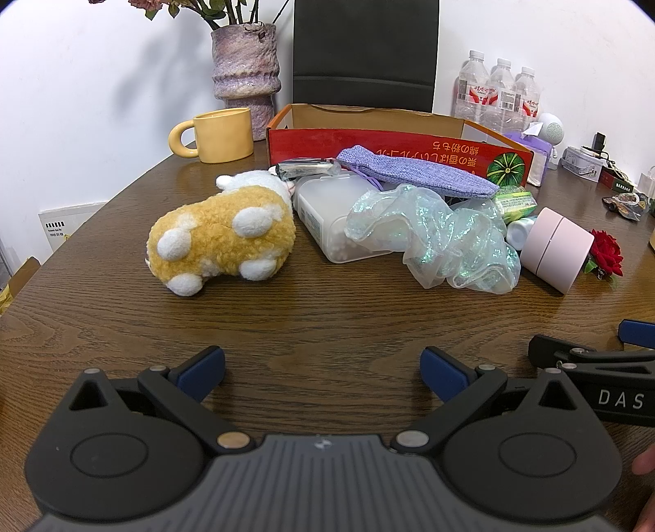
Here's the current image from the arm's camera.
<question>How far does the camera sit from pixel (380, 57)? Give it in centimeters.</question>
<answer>about 43.0 centimeters</answer>
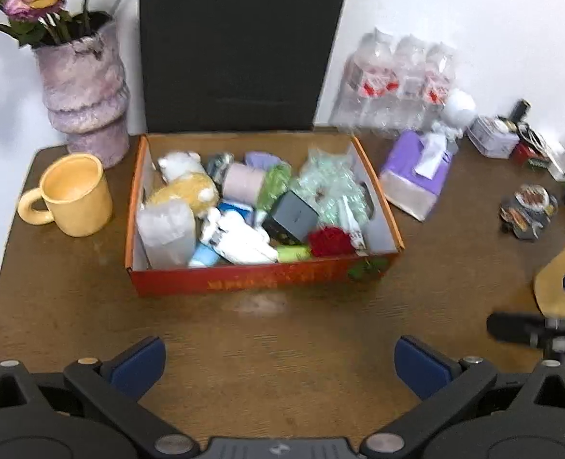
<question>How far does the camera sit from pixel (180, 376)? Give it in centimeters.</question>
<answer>about 37.5 centimeters</answer>
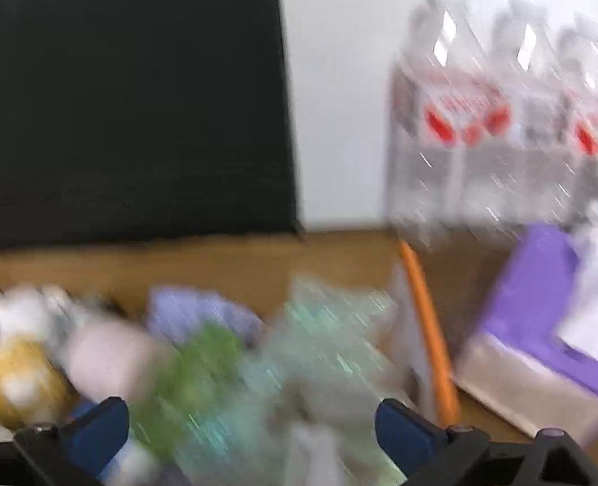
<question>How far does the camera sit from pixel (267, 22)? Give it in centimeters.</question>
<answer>about 19.2 centimeters</answer>
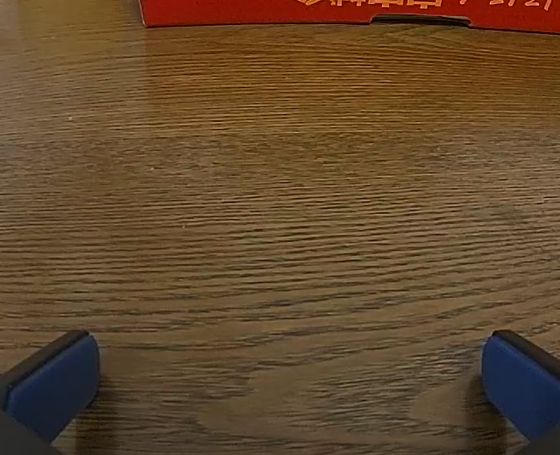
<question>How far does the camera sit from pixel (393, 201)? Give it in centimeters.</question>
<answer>about 21.3 centimeters</answer>
